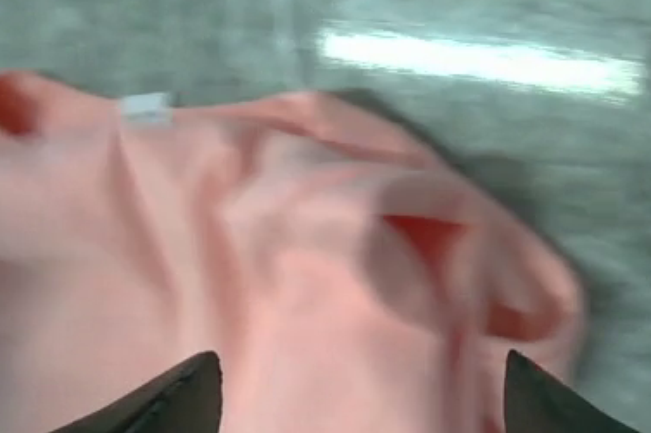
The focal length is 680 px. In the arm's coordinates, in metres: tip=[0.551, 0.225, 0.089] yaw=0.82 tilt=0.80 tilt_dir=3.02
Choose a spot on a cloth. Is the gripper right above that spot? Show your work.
Cloth: pixel (287, 235)
Where the gripper would land: (418, 334)
Offset right in the picture ≈ -0.035 m
Offset up in the picture ≈ 0.023 m
Picture right, in the arm's axes = (cos(yaw), sin(yaw)) = (cos(0.82), sin(0.82)) = (0.682, 0.731)
Picture up, in the arm's axes = (-sin(yaw), cos(yaw)) = (-0.731, 0.682)
Move = offset right * picture right + offset up * picture up = -0.035 * (0.682, 0.731) + 0.023 * (-0.731, 0.682) = (-0.041, -0.010) m
New position = tip + move = (0.551, 0.225) + (-0.041, -0.010) = (0.510, 0.215) m
Length of the move = sqrt((-0.041)^2 + (-0.010)^2) = 0.042 m
Lined up (within 0.02 m)? 0.042 >= 0.02, so no
